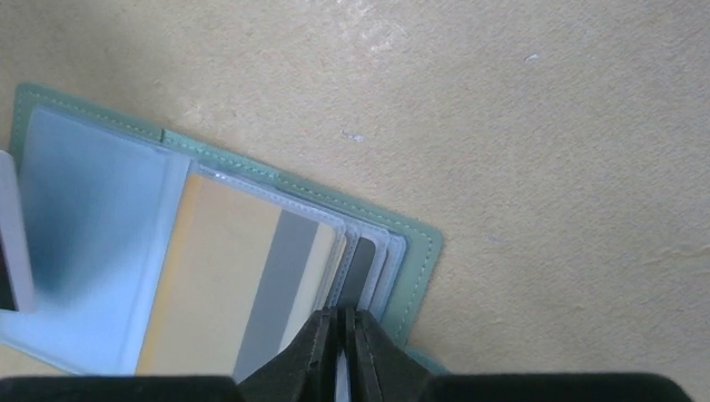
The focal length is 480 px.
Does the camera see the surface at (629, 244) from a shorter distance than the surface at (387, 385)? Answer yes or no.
No.
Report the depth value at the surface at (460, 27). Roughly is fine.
Approximately 148 millimeters.
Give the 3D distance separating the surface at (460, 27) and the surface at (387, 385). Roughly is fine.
Approximately 111 millimeters.
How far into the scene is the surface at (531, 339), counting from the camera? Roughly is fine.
Approximately 153 millimeters.
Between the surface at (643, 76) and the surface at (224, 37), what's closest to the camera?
The surface at (643, 76).
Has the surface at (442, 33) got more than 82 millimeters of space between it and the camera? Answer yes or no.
Yes.
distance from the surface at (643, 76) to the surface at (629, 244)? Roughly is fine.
Approximately 49 millimeters.
